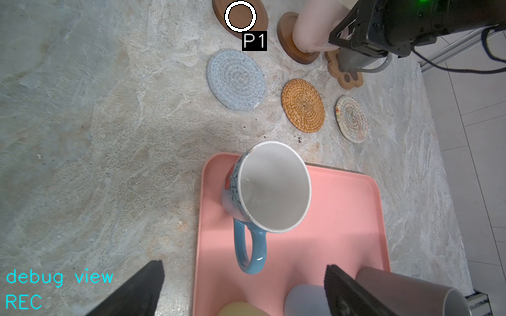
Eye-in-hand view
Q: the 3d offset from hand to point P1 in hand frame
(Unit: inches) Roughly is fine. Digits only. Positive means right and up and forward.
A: (0, 7, 14)
